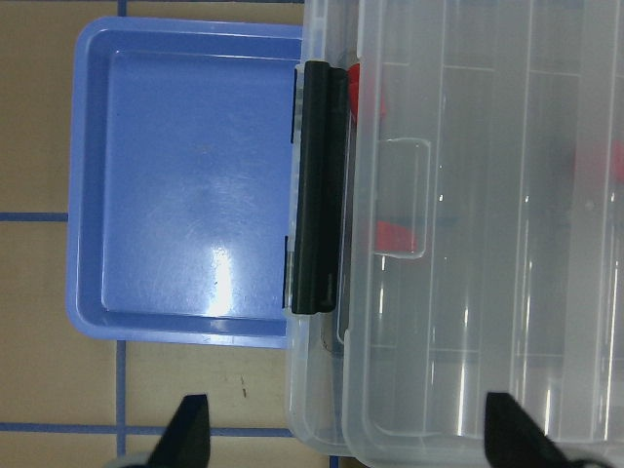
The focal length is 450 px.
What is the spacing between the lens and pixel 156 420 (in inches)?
19.64

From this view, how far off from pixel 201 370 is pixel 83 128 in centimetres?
28.4

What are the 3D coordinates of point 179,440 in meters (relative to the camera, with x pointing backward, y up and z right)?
(-0.116, -0.053, -0.035)

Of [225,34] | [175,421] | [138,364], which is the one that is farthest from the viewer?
[138,364]

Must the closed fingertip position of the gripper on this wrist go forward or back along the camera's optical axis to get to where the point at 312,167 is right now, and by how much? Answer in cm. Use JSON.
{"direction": "forward", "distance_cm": 15.6}

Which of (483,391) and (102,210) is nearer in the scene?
(483,391)

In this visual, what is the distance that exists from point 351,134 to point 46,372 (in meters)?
0.430

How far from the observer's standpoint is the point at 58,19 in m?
0.486

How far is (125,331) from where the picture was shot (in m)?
0.470

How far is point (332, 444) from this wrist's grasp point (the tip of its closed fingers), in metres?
0.186

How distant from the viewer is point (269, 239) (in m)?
0.491

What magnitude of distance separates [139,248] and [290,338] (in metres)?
0.245

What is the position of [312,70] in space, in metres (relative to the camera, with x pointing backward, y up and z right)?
(-0.314, 0.113, -0.002)

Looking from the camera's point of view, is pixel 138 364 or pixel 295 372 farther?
pixel 138 364

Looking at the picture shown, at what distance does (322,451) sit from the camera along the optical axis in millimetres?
322

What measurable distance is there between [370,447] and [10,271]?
0.426 m

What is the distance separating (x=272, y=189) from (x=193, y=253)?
111 millimetres

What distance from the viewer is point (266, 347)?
477mm

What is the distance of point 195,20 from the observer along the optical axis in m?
0.465

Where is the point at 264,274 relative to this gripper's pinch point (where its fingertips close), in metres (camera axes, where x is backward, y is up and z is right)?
(-0.331, 0.014, -0.068)

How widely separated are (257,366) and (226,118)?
0.893 feet

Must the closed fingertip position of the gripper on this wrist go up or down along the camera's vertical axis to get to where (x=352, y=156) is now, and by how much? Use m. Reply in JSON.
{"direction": "up", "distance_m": 0.115}

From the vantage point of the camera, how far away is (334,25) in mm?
324

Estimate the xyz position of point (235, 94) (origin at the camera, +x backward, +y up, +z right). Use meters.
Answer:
(-0.487, 0.151, -0.087)

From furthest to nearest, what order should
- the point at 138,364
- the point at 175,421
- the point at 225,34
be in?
the point at 138,364
the point at 225,34
the point at 175,421

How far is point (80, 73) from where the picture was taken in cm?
46.2
